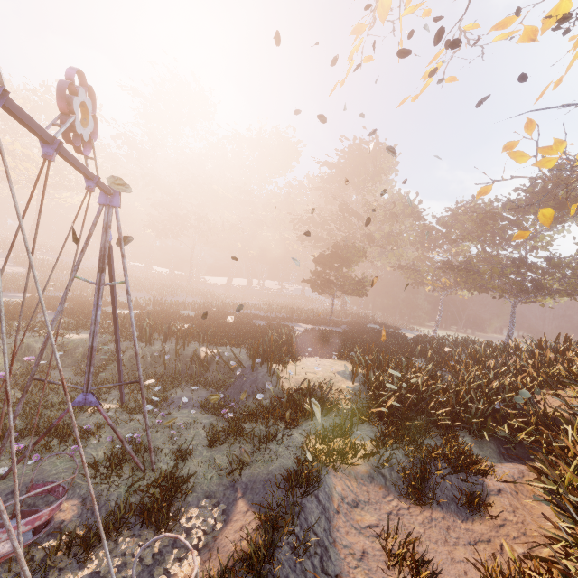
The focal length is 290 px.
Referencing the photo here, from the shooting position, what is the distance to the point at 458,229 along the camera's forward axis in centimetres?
4178

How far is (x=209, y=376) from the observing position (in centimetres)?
1238

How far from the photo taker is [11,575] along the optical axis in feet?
14.0

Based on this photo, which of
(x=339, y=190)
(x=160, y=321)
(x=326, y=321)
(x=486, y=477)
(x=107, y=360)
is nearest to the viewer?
(x=486, y=477)

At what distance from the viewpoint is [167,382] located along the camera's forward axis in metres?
12.2

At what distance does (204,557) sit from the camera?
4910 mm

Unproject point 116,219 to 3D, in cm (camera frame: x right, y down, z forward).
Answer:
(-370, -151, 622)

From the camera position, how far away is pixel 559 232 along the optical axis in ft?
100

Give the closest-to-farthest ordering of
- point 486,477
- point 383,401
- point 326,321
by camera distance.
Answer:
point 486,477, point 383,401, point 326,321

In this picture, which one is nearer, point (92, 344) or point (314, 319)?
point (92, 344)

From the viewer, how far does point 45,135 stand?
11.9 feet

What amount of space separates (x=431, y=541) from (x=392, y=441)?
8.46ft

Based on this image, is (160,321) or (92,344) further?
(160,321)

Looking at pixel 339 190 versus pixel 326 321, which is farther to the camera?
pixel 339 190

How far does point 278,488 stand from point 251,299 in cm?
5770

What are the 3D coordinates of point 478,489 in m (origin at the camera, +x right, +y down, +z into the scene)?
(4.59, 4.88, 7.02)

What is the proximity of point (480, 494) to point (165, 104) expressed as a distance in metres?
69.2

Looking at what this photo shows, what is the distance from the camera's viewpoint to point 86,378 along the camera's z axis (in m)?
6.16

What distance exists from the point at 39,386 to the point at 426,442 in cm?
1336

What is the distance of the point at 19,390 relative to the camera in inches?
386

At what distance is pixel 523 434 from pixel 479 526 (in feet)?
12.9

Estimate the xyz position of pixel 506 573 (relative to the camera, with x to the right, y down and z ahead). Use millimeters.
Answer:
(3978, 5219, 5293)

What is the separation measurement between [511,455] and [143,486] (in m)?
10.9
